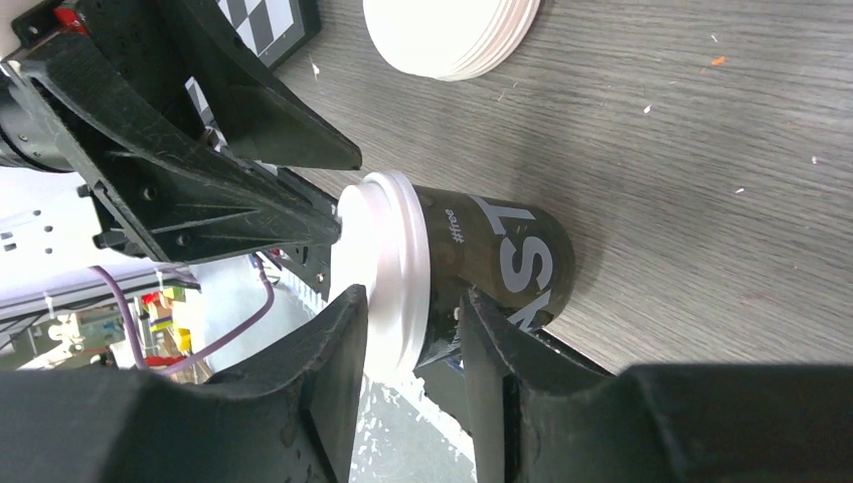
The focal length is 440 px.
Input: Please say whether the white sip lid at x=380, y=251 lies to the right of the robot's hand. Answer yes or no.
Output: no
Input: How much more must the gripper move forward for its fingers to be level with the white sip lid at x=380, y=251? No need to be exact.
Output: 12 mm
